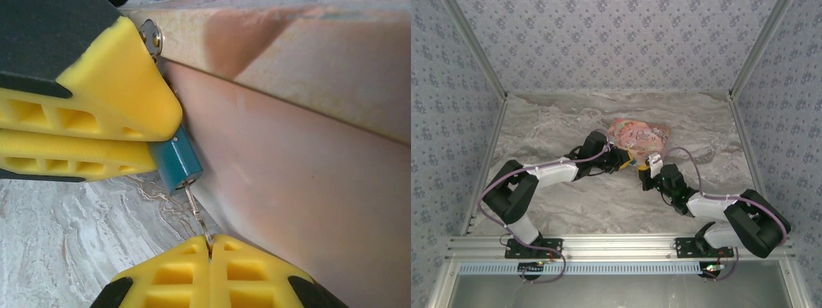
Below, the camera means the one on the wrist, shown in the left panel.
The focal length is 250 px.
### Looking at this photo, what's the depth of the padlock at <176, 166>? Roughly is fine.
88 millimeters.

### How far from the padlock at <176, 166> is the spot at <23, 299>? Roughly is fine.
180 millimeters.

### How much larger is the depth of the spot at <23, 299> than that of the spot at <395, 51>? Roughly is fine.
147 millimeters.

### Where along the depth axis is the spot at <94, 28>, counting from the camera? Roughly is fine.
73 millimeters.

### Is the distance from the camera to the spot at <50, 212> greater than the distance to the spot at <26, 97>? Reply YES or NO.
YES.

